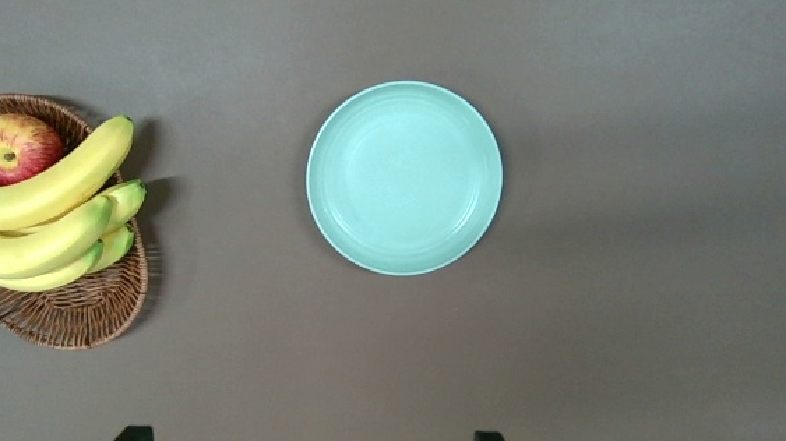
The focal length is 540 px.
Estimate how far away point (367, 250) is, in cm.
58.8
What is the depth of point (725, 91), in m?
0.543
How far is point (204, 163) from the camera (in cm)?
57.9
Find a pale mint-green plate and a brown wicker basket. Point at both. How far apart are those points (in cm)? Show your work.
Pale mint-green plate: pixel (405, 177), depth ≈ 57.3 cm
Brown wicker basket: pixel (52, 321), depth ≈ 61.9 cm
Offset across the image ≈ 43.1 cm
Depth offset = 61.9 − 57.3 = 4.6 cm
Distance = √(offset across the image² + depth offset²) = √(43.1² + 4.6²) = 43.3 cm
